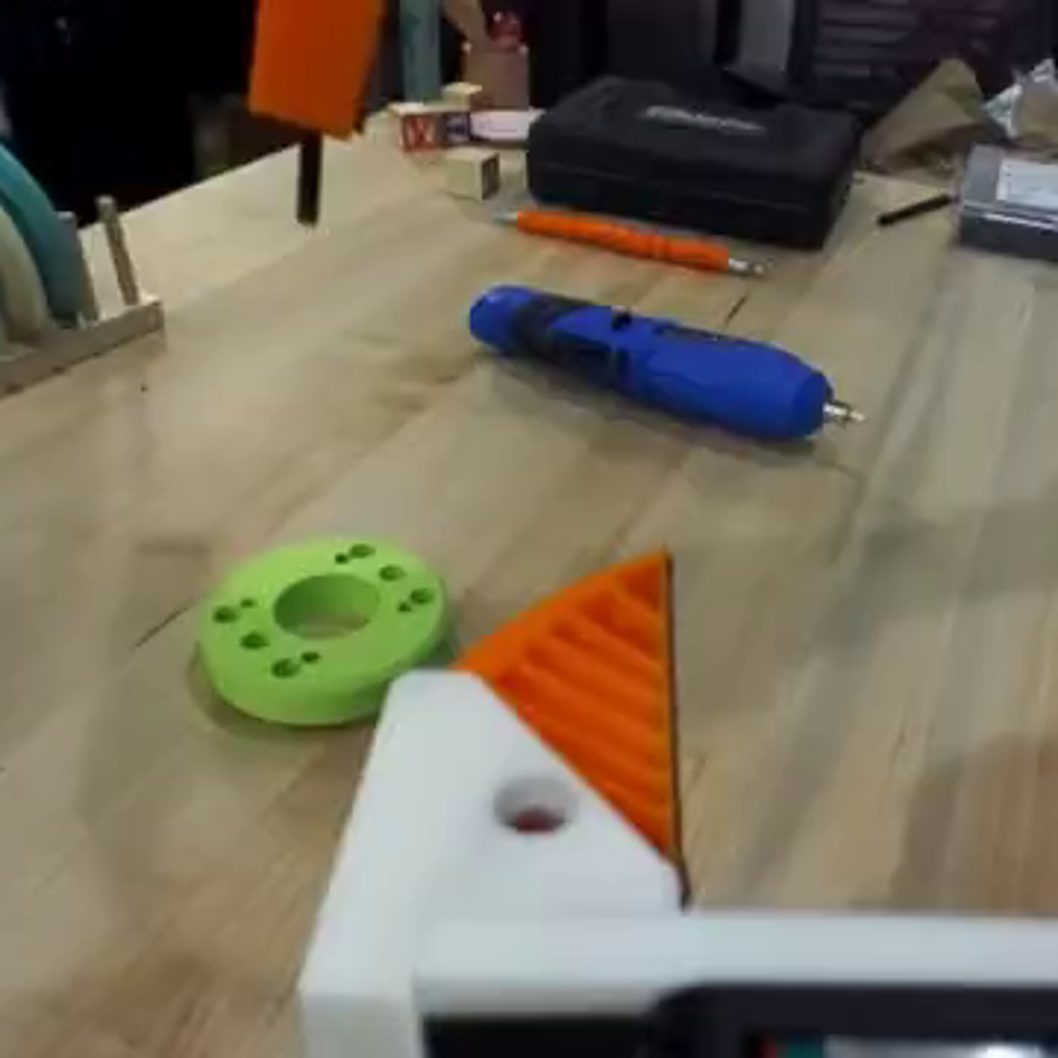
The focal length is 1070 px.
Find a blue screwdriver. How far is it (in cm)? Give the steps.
Location: (656, 360)
Edge pixels: (470, 310), (852, 417)
Size in the image = sqrt((852 - 470)^2 + (417 - 310)^2) = 397 px
Actual size ≈ 22.1 cm
Distance from the camera = focal length * actual size / size in the image = 1070 * 22.1 / 397 = 59.6 cm
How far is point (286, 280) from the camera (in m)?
0.673
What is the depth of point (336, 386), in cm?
57.0
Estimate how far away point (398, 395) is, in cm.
56.7
